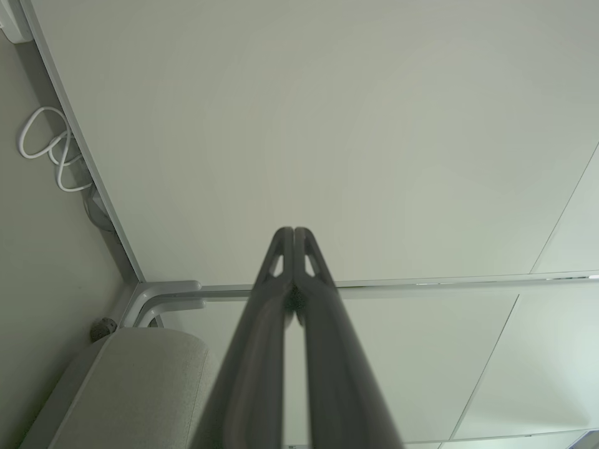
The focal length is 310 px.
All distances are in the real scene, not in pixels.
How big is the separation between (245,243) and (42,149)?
49.9 cm

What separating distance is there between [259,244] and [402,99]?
19.62 inches

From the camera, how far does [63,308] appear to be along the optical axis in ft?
2.254

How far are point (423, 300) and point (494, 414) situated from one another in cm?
92.5

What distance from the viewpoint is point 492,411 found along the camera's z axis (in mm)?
1363

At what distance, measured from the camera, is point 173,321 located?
3.363 feet

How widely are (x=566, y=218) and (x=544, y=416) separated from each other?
121.1 cm

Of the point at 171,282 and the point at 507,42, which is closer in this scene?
the point at 507,42

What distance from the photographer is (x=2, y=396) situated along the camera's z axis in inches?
20.65

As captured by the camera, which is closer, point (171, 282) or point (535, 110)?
point (535, 110)

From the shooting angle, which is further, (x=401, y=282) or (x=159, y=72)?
(x=401, y=282)

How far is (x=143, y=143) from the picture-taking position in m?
0.666

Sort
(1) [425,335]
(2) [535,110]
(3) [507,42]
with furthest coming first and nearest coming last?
(1) [425,335], (2) [535,110], (3) [507,42]

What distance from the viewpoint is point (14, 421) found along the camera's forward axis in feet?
1.777

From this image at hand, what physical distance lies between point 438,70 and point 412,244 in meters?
0.441

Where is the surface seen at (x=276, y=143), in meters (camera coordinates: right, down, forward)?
(-0.051, -0.181, 0.671)

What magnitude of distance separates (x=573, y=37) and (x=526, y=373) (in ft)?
3.943

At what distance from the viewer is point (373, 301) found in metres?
0.960

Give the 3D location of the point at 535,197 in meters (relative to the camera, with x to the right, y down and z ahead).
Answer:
(0.597, -0.067, 0.749)

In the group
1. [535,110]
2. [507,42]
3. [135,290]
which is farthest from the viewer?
[135,290]

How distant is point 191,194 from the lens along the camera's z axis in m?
0.745

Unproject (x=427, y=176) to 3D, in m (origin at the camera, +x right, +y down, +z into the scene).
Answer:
(0.304, -0.116, 0.717)

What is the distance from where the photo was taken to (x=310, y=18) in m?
0.536
